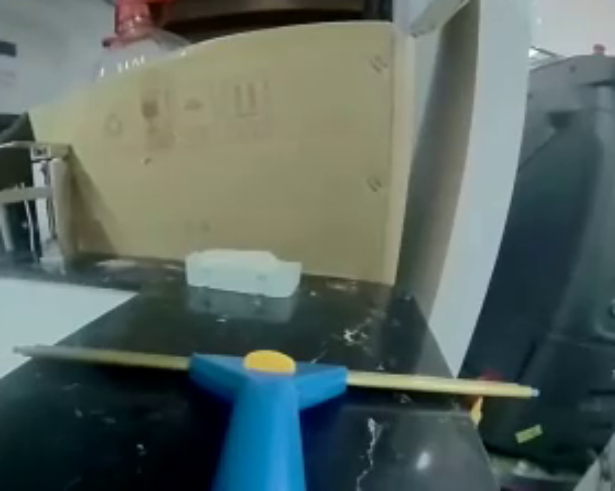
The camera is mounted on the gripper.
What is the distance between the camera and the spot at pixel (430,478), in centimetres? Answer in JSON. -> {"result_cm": 12.8}
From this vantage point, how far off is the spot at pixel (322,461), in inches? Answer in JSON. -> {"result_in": 5.2}
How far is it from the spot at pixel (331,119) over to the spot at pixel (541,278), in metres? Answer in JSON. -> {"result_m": 0.623}
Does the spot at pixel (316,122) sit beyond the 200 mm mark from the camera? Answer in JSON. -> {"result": true}
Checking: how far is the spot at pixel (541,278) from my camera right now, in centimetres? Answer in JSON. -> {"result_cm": 69.9}
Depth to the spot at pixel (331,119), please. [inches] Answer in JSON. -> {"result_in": 14.8}
